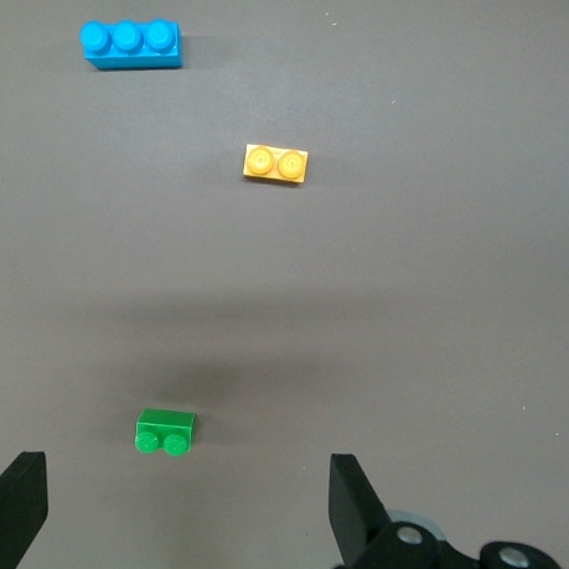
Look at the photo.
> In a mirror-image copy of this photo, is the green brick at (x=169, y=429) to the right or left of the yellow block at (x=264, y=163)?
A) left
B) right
B)
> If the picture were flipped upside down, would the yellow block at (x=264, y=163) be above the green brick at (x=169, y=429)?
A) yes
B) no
B)
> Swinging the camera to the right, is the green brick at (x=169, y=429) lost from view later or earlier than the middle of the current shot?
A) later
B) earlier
B)
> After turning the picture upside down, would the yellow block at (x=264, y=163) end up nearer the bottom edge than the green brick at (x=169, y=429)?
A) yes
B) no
A)
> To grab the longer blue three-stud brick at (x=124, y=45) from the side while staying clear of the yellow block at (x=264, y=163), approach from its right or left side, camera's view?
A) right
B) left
B)
